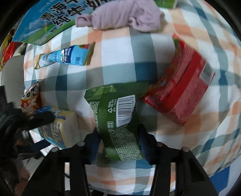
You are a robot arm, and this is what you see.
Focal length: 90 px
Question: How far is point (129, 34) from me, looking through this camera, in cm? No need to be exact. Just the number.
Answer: 12

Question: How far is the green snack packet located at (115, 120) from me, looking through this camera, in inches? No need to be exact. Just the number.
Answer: 4

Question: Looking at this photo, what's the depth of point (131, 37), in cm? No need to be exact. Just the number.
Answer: 12

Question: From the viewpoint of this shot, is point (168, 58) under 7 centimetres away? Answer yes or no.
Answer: no

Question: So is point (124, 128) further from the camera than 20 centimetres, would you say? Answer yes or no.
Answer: no

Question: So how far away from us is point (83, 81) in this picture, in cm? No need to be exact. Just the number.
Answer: 15

